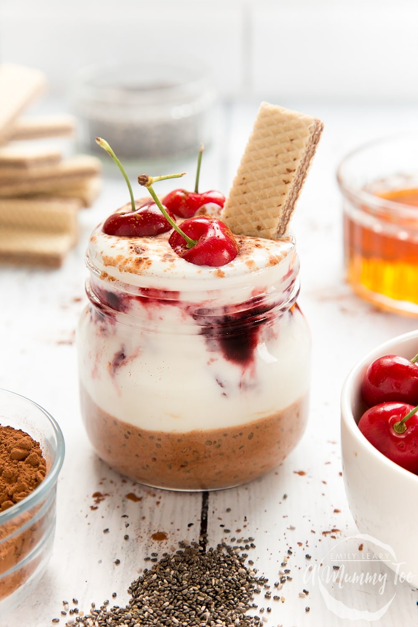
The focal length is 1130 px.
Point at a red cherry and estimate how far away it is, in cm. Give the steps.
Pixel: (138, 222)
Edges: (103, 226), (174, 217)
Apparent size = sqrt((174 - 103)^2 + (226 - 217)^2) = 72 px
Actual size ≈ 2.4 cm
Distance from the camera = focal length * actual size / apparent size = 1130 * 2.4 / 72 = 37.7 cm
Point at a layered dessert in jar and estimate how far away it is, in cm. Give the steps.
Pixel: (193, 348)
Edges: (155, 182), (208, 486)
Apparent size = sqrt((208 - 155)^2 + (486 - 182)^2) = 309 px
Actual size ≈ 10.1 cm
Distance from the camera = focal length * actual size / apparent size = 1130 * 10.1 / 309 = 36.9 cm
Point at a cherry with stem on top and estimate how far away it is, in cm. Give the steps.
Pixel: (197, 234)
Edges: (138, 182), (228, 262)
Apparent size = sqrt((228 - 138)^2 + (262 - 182)^2) = 120 px
Actual size ≈ 3.8 cm
Distance from the camera = focal length * actual size / apparent size = 1130 * 3.8 / 120 = 35.8 cm
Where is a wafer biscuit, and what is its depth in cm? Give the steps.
Pixel: (272, 172)
Edges: (248, 234), (294, 111)
Apparent size = sqrt((294 - 248)^2 + (234 - 111)^2) = 131 px
Actual size ≈ 4.4 cm
Distance from the camera = focal length * actual size / apparent size = 1130 * 4.4 / 131 = 38.0 cm
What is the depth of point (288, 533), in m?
0.375
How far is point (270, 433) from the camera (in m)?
0.380
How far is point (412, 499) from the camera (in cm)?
32.9
